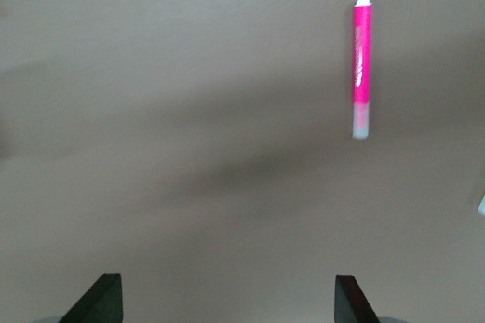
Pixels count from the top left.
Prompt: Shift needed to aim at the pink marker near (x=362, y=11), excluding any forward motion? (Unit: cm) Roughly is fine. Reply in plain English.
Response: 11 centimeters to the right and 17 centimeters up to line up with the pink marker.

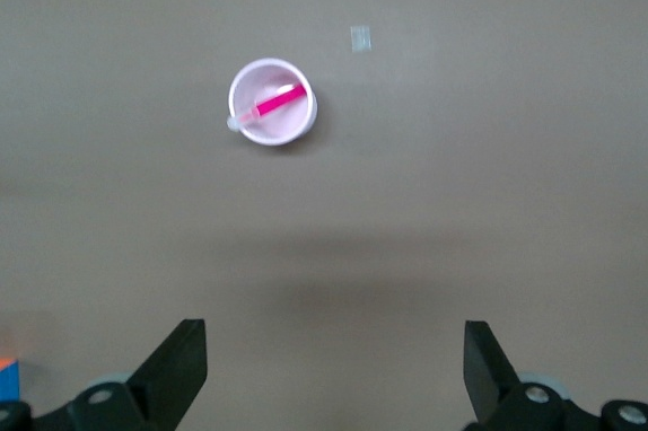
Prompt: Shift needed to aim at the pink marker, excluding any forward motion? (Unit: cm) Roughly is fine. Reply in plain English.
Response: 7 centimeters to the left and 12 centimeters up to line up with the pink marker.

